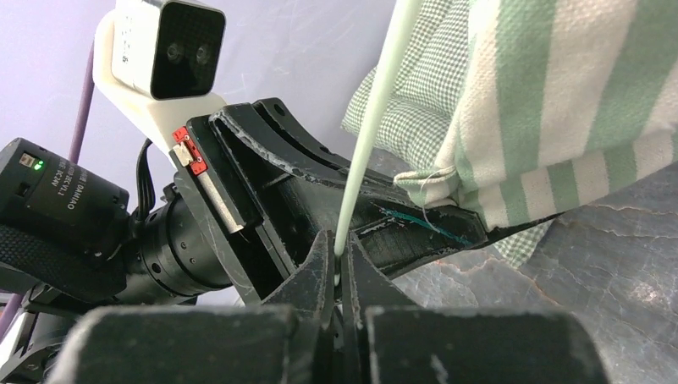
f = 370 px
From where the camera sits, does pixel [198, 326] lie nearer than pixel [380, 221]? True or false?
true
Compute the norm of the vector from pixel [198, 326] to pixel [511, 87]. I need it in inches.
It comes to 4.5 in.
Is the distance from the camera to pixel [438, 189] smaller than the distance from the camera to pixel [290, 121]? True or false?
true
